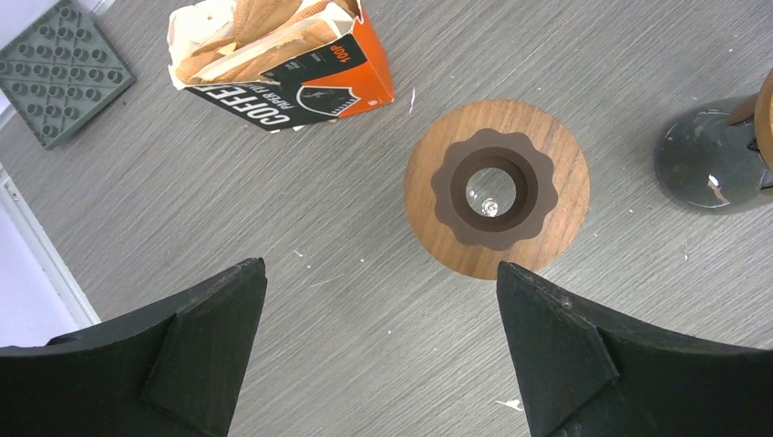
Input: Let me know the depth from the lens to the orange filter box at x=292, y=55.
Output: The depth is 256mm.
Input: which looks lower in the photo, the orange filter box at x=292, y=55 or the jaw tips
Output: In the photo, the jaw tips appear lower than the orange filter box at x=292, y=55.
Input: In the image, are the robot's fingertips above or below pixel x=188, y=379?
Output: The robot's fingertips appear above pixel x=188, y=379 in the image.
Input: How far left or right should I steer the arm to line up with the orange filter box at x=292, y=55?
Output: 59mm left, approximately.
